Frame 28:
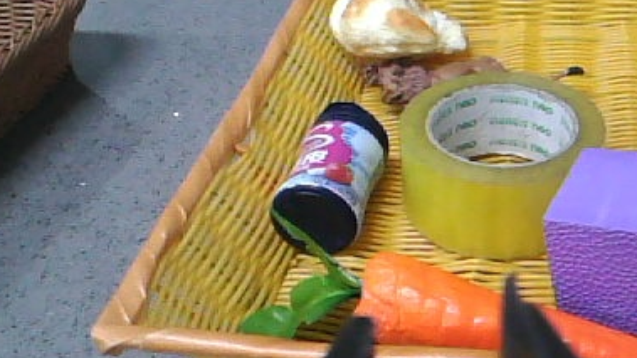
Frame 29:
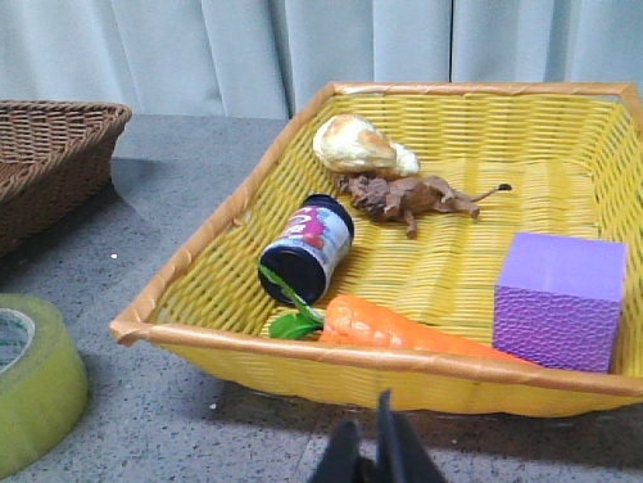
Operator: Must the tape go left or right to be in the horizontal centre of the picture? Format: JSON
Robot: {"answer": "right"}
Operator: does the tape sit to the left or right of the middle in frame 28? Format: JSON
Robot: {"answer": "right"}
